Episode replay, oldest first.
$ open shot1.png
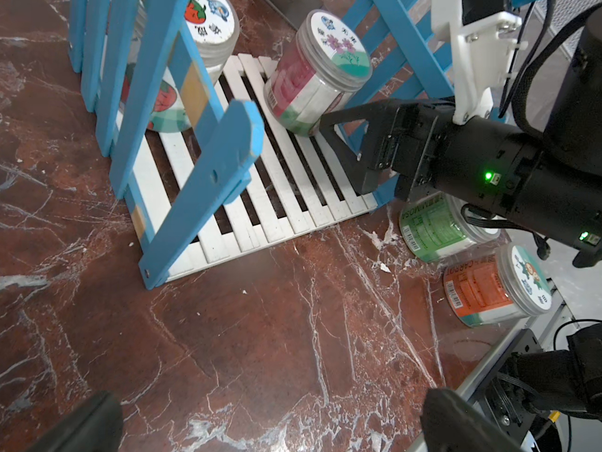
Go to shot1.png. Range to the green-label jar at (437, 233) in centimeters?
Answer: It's 40.7 cm away.
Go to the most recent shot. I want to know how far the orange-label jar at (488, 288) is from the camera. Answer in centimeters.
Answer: Its depth is about 40.5 cm.
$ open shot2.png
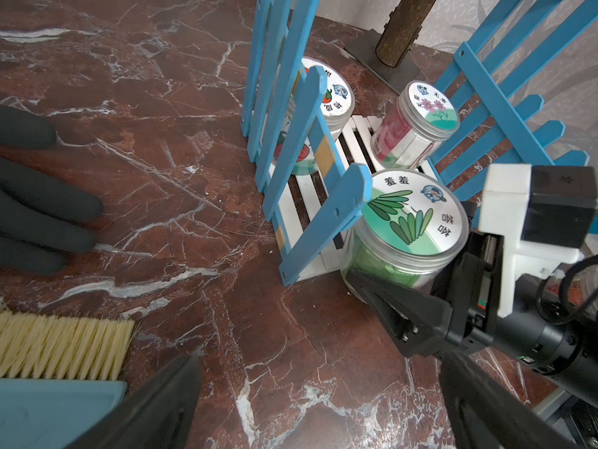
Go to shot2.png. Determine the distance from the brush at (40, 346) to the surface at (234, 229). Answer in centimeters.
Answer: 15.8 cm or so.
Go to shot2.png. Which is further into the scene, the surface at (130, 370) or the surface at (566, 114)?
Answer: That's the surface at (566, 114).
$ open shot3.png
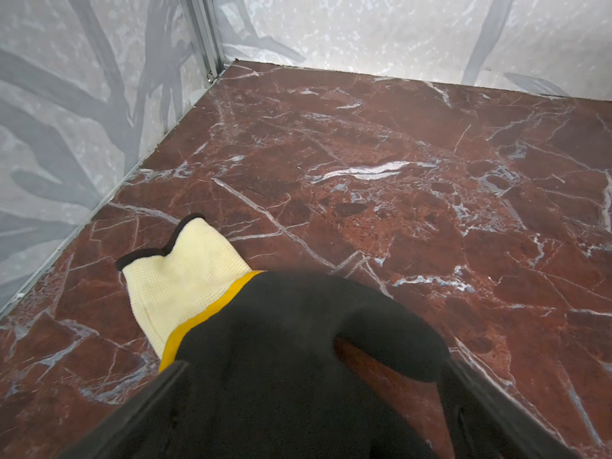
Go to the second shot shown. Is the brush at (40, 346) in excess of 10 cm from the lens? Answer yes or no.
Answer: yes
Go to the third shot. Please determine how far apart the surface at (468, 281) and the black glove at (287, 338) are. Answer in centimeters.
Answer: They're about 13.3 cm apart.
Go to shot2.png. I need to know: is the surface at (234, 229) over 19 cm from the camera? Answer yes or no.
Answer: yes
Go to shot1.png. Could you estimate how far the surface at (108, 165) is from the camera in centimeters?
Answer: 23.8 cm, roughly.
